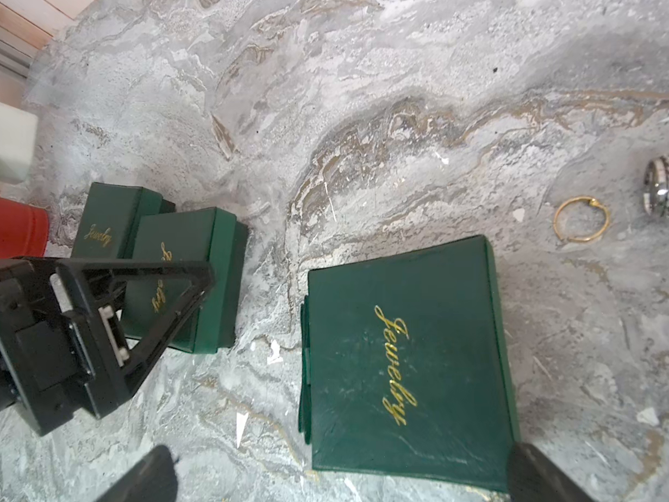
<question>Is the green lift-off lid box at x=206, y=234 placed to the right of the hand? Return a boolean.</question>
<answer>false</answer>
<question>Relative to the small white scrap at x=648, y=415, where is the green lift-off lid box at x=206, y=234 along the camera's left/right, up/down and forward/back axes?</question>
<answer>left 0.201 m, up 0.069 m and forward 0.092 m</answer>
